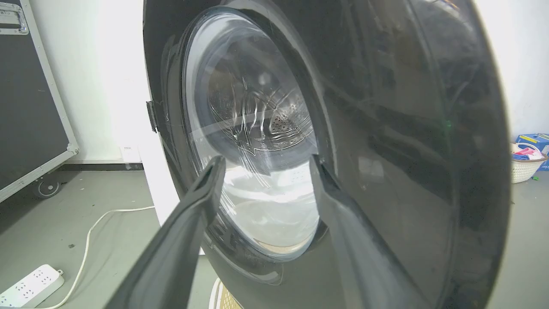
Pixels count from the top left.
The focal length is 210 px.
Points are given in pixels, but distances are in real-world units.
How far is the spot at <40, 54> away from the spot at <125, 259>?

About 34.8 in.

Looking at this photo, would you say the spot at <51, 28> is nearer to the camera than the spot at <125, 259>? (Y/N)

N.

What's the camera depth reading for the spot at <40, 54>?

About 31.0 in.

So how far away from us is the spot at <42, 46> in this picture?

About 31.3 in.

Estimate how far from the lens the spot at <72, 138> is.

About 37.8 in.

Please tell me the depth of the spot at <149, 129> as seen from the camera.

About 17.3 in.

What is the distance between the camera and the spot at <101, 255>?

About 25.8 in.

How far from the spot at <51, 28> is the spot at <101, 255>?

About 36.4 in.

